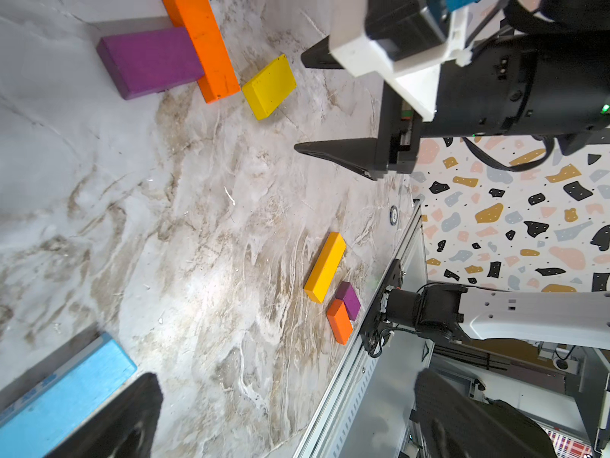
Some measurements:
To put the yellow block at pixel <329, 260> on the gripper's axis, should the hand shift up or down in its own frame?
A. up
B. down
B
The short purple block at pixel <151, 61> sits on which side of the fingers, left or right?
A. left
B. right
A
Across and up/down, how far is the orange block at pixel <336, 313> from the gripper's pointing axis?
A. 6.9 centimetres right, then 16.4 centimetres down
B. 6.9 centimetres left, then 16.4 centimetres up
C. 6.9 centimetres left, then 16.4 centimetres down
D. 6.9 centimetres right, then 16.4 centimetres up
A
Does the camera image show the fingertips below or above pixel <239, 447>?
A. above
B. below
A
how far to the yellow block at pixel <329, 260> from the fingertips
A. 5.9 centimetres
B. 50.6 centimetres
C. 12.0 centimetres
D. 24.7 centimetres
D
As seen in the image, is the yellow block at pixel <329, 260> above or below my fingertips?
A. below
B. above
B
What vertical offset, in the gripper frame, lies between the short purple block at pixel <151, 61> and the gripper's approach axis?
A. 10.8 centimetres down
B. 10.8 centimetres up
B
